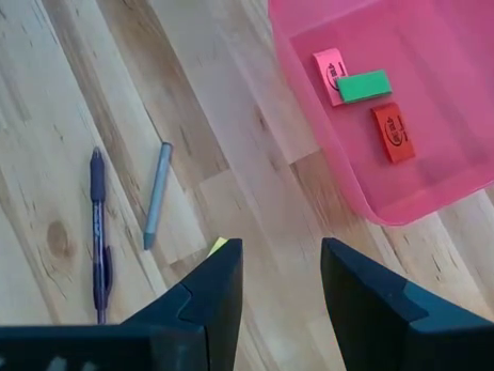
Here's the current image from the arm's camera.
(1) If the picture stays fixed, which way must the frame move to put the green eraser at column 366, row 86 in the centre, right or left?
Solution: Right.
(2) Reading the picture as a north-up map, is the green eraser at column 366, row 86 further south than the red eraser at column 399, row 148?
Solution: No.
